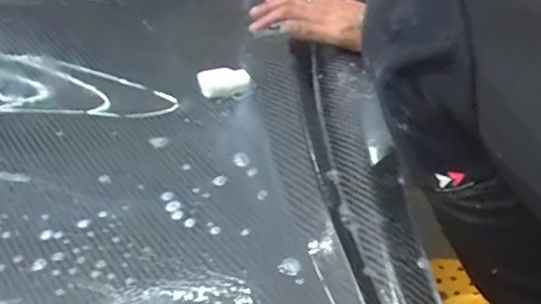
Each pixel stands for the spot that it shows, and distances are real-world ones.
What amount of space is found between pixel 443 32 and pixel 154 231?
25.4 cm

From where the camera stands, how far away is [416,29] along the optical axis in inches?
14.47

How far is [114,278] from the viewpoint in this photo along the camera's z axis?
0.401m

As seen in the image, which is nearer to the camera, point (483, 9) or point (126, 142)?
point (483, 9)

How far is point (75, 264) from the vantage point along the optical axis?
414 mm

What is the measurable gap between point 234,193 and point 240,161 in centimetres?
3.8

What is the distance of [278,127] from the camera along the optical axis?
0.517m

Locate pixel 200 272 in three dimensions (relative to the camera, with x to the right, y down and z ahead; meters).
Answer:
(-0.051, 0.087, 0.403)

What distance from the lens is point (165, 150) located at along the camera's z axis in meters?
0.501

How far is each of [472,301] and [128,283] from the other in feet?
1.361

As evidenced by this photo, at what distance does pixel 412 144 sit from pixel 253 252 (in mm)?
145

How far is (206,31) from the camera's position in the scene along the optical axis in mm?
914

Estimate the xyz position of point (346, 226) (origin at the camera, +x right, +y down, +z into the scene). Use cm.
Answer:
(6.0, 5.9, 43.9)

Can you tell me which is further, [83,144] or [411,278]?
[83,144]

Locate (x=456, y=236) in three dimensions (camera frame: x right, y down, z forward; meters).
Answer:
(0.157, 0.072, 0.471)

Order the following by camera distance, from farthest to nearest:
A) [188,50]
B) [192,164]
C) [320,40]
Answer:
[188,50], [320,40], [192,164]

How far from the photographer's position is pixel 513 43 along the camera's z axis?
36.6cm

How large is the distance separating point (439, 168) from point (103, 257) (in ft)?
0.872

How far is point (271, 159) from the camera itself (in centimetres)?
49.1

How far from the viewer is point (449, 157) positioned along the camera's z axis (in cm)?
42.6

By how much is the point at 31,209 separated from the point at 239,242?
177 mm

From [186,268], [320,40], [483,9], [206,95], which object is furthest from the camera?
[320,40]

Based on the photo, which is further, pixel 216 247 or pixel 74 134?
pixel 74 134
